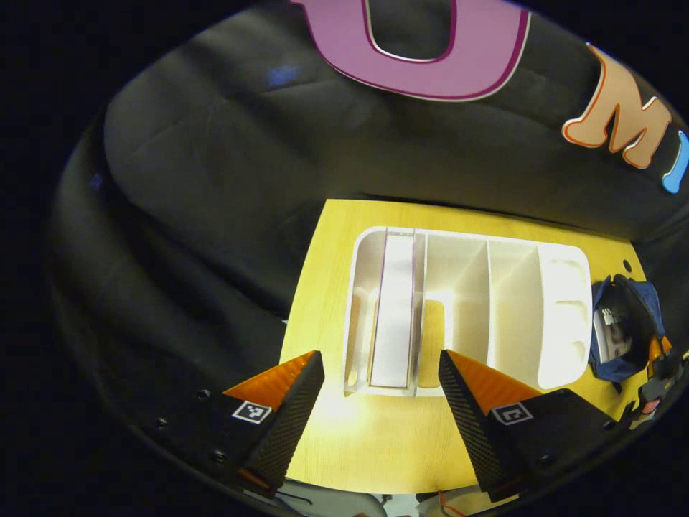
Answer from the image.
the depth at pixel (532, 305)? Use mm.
238 mm
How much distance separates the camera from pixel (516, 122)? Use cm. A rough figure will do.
20 cm
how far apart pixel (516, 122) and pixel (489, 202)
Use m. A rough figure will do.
0.22 m
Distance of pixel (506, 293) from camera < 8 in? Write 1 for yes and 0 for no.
0
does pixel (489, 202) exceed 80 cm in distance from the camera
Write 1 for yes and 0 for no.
0
